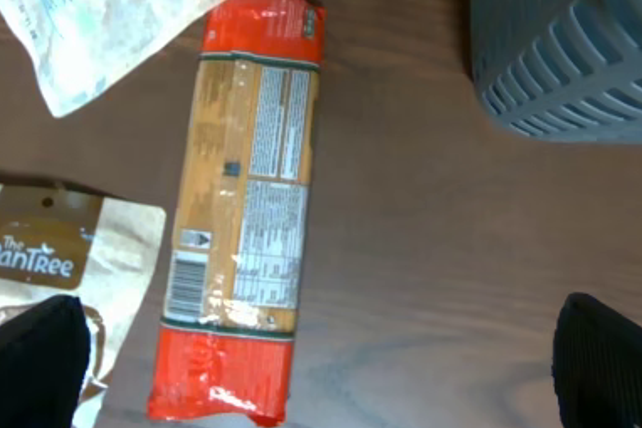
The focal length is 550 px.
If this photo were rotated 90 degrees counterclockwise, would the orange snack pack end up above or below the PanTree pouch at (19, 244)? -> Above
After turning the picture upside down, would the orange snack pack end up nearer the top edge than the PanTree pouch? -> Yes
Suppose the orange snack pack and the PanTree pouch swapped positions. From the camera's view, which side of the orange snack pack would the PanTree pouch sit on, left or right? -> Right
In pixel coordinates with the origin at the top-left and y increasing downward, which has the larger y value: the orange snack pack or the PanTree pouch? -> The orange snack pack
